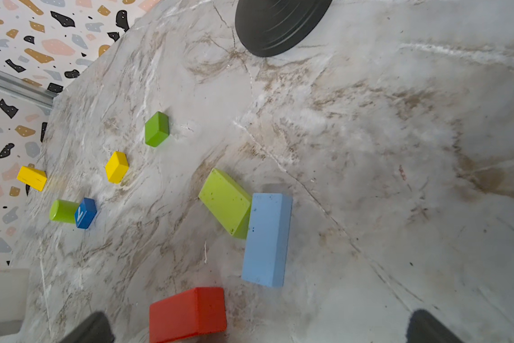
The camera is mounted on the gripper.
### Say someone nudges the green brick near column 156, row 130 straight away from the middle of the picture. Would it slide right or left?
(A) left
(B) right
A

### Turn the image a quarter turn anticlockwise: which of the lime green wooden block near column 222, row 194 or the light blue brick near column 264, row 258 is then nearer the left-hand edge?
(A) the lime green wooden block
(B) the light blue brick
A

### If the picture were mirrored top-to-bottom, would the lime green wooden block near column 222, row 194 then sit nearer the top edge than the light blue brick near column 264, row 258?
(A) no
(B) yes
A

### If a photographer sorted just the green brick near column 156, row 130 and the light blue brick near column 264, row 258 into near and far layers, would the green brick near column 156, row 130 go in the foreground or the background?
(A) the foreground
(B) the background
B

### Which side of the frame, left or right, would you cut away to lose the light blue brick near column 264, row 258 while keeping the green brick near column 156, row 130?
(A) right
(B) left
A

